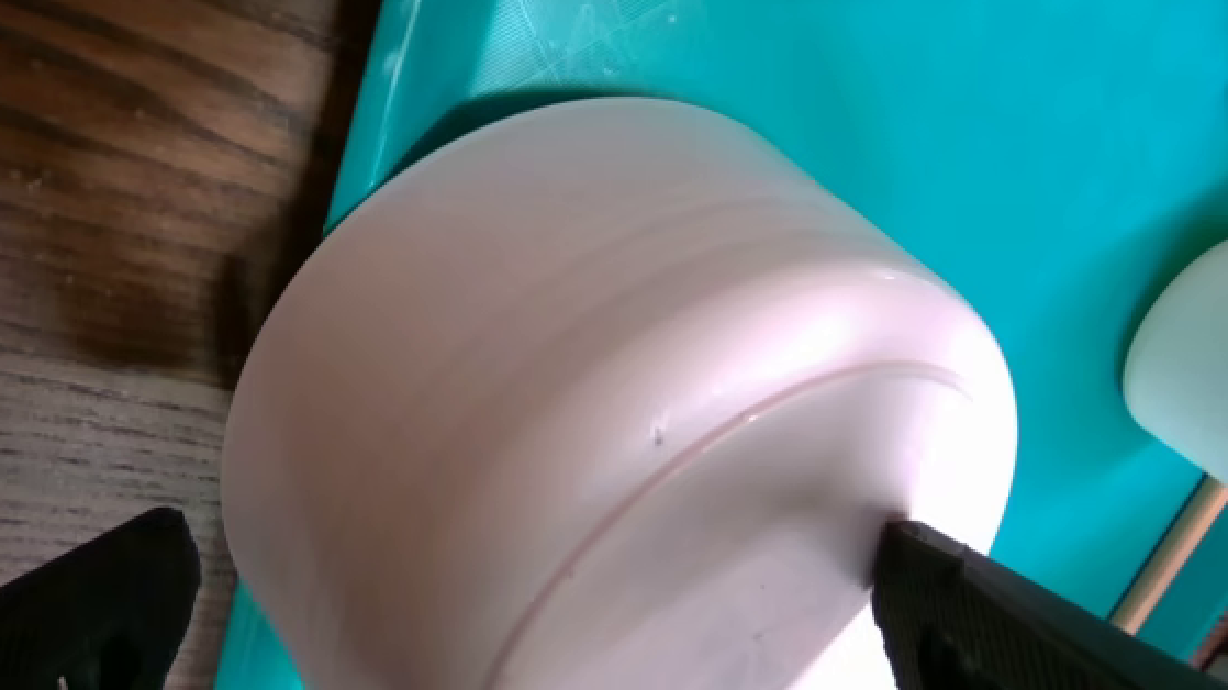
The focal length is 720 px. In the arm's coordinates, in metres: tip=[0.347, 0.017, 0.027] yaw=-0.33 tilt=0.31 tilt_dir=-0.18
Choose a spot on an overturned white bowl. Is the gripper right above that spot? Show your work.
Overturned white bowl: pixel (624, 383)
Spot straight below the gripper: (467, 401)
Error right in the picture ≈ 0.004 m
Error up in the picture ≈ 0.035 m
Picture right, in the arm's axes = (cos(yaw), sin(yaw)) = (cos(-0.33), sin(-0.33)) = (0.946, -0.324)
Picture up, in the arm's axes = (-sin(yaw), cos(yaw)) = (0.324, 0.946)
Move = error right × picture right + error up × picture up = 0.004 × (0.946, -0.324) + 0.035 × (0.324, 0.946) = (0.015, 0.032) m
New position = tip + move = (0.347, 0.017) + (0.015, 0.032) = (0.362, 0.049) m
Distance to move = √(0.015² + 0.032²) = 0.035 m
Lined up (within 0.02 m)? 0.035 ≥ 0.02, so no
